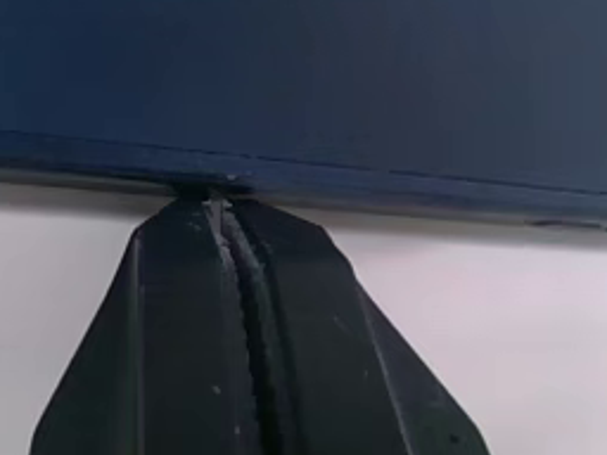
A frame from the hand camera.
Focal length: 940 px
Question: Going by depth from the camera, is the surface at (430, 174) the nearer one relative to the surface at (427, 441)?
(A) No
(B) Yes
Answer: (A)

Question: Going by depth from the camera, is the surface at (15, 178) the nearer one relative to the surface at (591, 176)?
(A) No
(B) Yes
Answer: (B)

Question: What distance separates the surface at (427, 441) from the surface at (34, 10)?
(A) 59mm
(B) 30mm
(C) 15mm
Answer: (A)

